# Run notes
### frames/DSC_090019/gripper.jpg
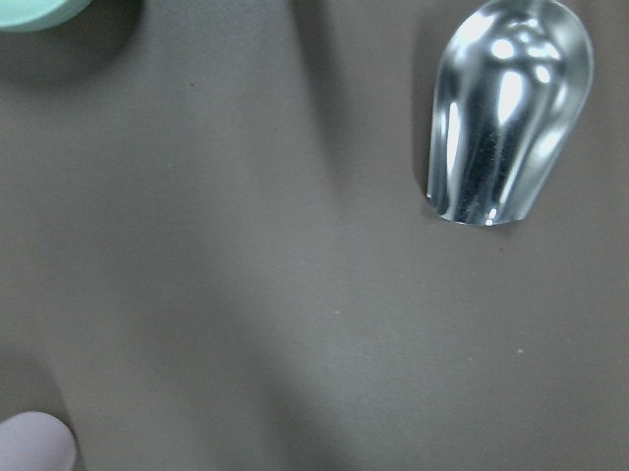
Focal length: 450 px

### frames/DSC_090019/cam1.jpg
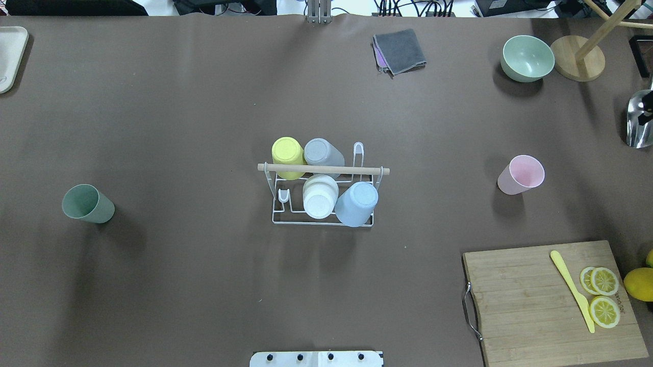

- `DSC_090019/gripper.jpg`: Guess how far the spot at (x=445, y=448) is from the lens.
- 35.0 cm
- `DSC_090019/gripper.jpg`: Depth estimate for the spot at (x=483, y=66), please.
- 29.4 cm
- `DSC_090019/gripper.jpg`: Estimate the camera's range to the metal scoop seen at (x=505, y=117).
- 30.0 cm
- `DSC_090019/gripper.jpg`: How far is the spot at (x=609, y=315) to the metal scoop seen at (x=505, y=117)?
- 17.8 cm
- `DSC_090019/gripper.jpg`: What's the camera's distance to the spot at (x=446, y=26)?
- 32.0 cm
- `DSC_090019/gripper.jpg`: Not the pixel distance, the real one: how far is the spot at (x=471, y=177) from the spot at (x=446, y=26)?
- 10.8 cm
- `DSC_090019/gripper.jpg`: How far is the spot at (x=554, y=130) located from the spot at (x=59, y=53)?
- 34.1 cm
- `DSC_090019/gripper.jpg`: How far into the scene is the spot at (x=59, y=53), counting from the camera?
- 30.9 cm
